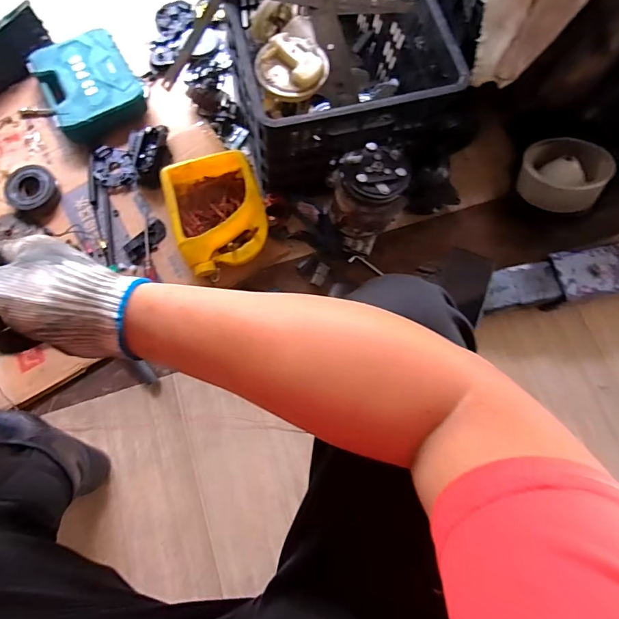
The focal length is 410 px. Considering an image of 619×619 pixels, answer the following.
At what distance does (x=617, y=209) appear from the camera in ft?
3.361

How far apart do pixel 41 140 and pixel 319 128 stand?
679mm

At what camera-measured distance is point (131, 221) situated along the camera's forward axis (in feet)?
2.735

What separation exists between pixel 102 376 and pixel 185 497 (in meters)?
0.267

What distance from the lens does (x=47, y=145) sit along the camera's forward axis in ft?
2.859

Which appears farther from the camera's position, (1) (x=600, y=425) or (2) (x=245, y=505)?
(1) (x=600, y=425)

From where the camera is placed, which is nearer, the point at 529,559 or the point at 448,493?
the point at 529,559

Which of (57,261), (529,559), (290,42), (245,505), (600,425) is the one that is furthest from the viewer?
(600,425)

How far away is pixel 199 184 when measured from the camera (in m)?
0.856

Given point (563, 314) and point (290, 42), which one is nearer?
point (290, 42)

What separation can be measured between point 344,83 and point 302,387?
722mm

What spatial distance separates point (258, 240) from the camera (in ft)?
2.598

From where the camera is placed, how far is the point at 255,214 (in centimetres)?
78.4

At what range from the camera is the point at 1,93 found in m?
0.902

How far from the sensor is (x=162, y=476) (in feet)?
2.466

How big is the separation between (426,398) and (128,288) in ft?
0.628

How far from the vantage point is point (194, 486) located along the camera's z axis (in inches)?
29.62

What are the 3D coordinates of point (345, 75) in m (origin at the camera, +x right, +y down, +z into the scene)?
(0.066, -0.457, 0.771)

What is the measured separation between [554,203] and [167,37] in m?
0.955

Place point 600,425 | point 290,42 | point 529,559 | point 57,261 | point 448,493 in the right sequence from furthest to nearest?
point 600,425 → point 290,42 → point 57,261 → point 448,493 → point 529,559

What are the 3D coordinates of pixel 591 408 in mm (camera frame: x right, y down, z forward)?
(530, 180, 883)

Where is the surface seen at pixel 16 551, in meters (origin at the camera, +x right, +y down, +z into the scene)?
(-0.242, 0.195, 0.340)

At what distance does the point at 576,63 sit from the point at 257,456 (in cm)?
86.5
